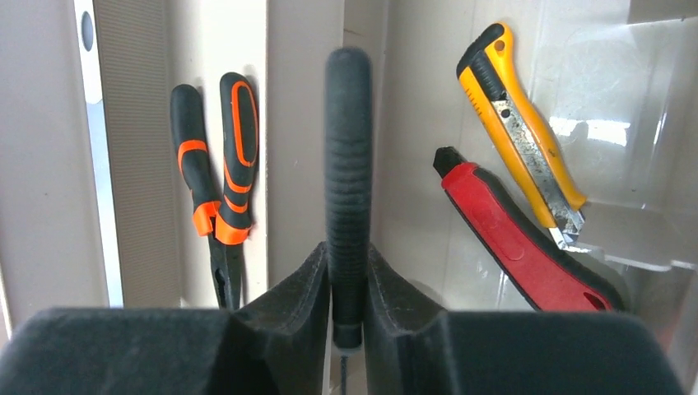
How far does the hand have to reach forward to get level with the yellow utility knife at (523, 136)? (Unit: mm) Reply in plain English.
Along where the gripper points, the separation between its tips and the yellow utility knife at (523, 136) is 84 millimeters.

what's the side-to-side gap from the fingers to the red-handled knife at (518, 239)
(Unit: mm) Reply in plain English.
Compared with the fingertips, the red-handled knife at (518, 239) sits off to the side by 107 millimeters right.

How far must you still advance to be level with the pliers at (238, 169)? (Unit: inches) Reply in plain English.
Along the tool axis, the pliers at (238, 169) sits beyond the tool tip by 2.3 inches.

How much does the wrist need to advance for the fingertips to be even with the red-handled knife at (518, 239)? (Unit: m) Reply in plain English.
Measured along the approach axis, the fingertips are short of the red-handled knife at (518, 239) by 0.041 meters.

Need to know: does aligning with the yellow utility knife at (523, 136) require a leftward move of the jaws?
No

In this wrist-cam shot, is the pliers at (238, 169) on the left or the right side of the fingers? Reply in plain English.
Compared with the jaws, the pliers at (238, 169) is off to the left.

